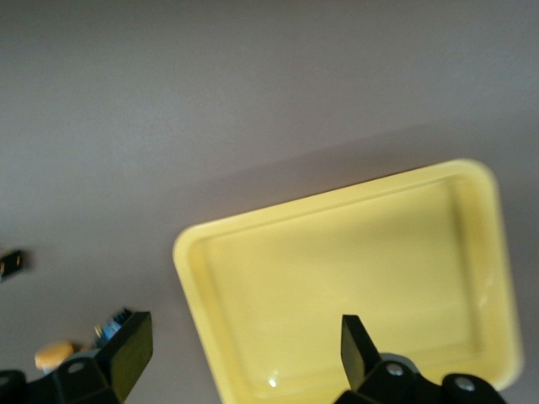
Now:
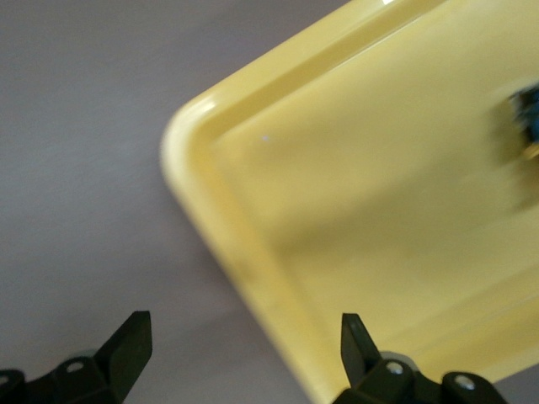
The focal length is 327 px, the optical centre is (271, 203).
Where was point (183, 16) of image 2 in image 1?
[202, 171]
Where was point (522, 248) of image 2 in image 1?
hidden
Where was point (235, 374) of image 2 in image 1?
[178, 374]
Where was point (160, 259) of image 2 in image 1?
[153, 294]
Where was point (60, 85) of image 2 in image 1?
[124, 186]
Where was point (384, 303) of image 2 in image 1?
[278, 356]
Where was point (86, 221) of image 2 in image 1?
[116, 261]
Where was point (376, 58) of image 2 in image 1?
[302, 221]
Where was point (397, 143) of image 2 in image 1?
[304, 269]
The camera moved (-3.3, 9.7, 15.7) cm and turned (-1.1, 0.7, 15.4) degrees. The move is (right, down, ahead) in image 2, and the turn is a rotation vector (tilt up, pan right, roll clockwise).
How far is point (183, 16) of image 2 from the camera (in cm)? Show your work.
Match in image 1: (202, 171)
Lens distortion: small
Corrected for the turn = (202, 171) rotated by (1.1, -0.7, -15.4) degrees = (191, 185)
Parallax in y = 185 - 16 = 169 px
Pixels from centre = 185 - 203 = -18 px
Depth = (focal length * move down - pixels from centre * move ahead) / parallax = (327 * 9.7 - (-18) * 15.7) / 169 = (3171.9 - (-282.6)) / 169 = 3454.5 / 169 = 20.4 cm
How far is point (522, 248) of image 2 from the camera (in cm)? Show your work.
Match in image 1: hidden, so can't triangulate
Depth by eye: about 23.6 cm
